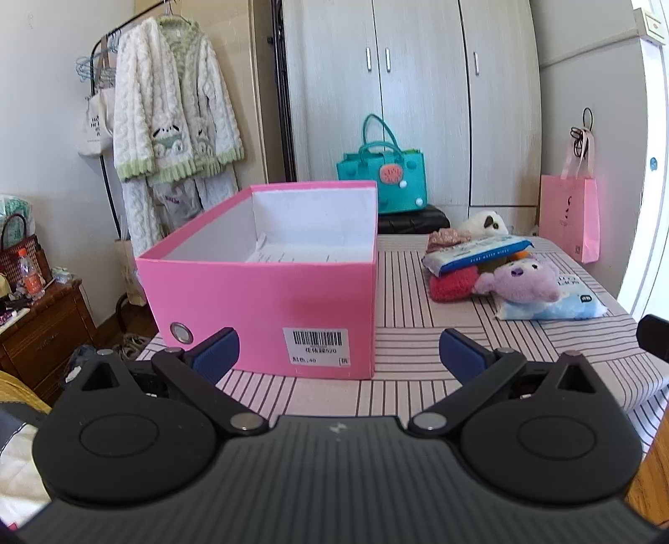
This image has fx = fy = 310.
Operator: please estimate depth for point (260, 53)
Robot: 1157 mm.
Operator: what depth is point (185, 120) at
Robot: 946 mm.
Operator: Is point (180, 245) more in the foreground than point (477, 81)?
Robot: Yep.
